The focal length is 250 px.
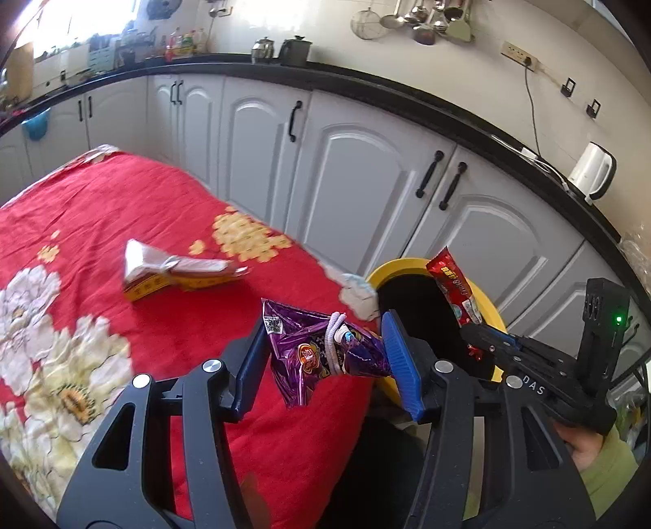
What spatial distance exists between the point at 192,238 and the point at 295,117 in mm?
542

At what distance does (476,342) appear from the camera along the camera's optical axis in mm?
187

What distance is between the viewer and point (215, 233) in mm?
260

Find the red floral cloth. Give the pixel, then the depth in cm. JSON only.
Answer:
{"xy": [122, 228], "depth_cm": 23.3}

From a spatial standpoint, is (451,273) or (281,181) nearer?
(451,273)

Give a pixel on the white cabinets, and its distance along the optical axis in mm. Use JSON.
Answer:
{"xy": [350, 171], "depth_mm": 636}

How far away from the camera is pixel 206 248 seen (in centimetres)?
24.8

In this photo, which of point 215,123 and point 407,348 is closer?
point 407,348

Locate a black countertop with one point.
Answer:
(407, 92)

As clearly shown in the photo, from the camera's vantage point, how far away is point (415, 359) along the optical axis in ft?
0.261

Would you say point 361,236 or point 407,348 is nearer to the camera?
point 407,348

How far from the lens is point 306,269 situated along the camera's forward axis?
0.845 ft

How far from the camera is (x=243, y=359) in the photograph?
0.081 meters

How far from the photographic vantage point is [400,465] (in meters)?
0.202

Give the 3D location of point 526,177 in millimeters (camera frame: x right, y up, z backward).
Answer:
(422, 171, -378)

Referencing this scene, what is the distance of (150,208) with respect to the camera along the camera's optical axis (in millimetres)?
267

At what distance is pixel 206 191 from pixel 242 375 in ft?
1.024

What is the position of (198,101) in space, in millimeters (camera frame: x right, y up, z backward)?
(-535, 665, -805)

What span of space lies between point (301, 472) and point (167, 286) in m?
0.198

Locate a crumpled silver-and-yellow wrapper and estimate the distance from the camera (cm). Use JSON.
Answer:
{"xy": [171, 271], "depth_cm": 19.2}

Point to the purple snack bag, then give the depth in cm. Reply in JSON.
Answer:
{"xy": [317, 354], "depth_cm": 10.0}

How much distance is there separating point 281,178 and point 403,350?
0.770 m

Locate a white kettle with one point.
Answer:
(592,171)
